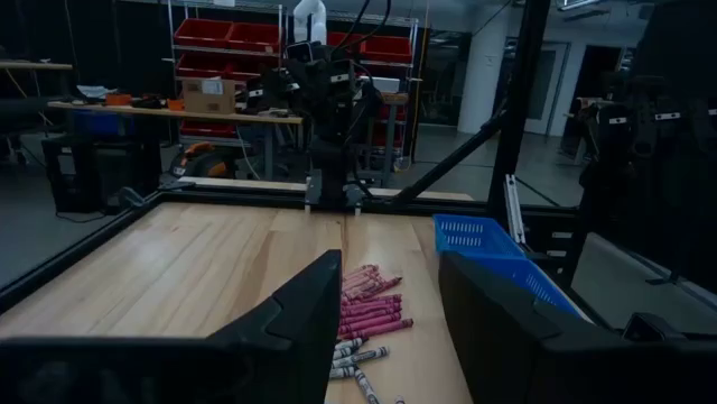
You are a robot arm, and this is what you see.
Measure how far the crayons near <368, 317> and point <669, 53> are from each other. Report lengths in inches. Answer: 108.3 in
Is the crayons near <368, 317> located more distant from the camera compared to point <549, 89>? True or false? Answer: False
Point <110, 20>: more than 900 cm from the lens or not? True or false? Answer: False
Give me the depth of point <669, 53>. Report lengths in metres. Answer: 2.174 m
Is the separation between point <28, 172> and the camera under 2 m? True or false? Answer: False
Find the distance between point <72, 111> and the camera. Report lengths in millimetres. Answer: 2825 mm
